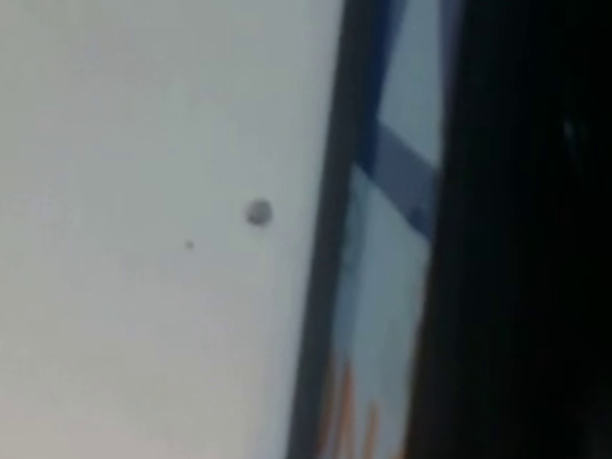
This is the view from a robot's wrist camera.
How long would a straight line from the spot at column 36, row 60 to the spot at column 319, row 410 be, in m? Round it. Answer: roughly 0.06m
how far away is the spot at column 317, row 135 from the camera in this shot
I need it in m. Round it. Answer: roughly 0.15m
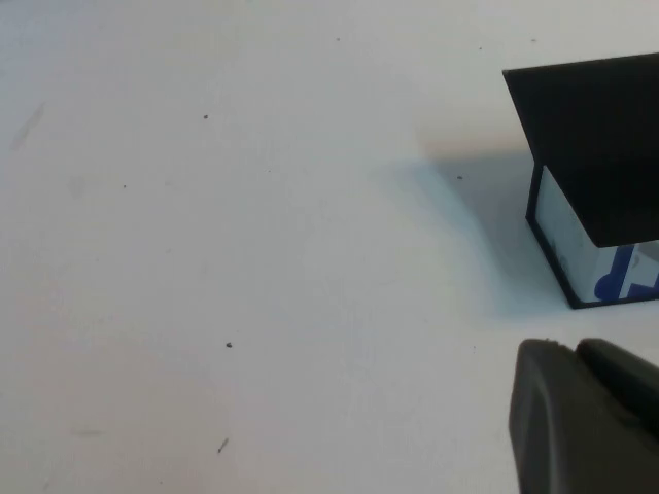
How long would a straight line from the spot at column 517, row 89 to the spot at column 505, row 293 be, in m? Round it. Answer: roughly 0.10m
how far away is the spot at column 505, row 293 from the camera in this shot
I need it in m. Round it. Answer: roughly 0.30m
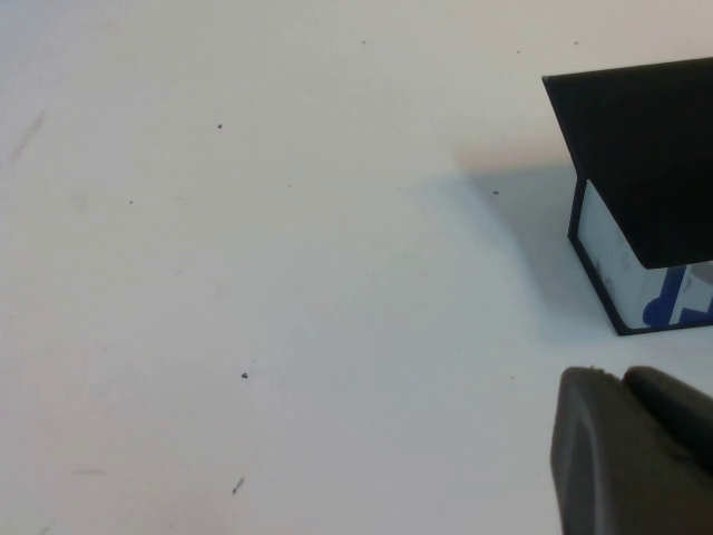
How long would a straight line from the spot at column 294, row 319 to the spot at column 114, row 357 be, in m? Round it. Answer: roughly 0.08m
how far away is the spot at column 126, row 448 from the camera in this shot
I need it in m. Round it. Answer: roughly 0.27m
